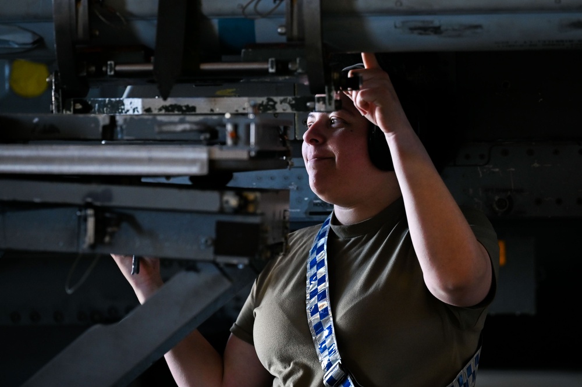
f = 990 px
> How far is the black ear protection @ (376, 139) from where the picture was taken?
It's about 4.0 ft away.
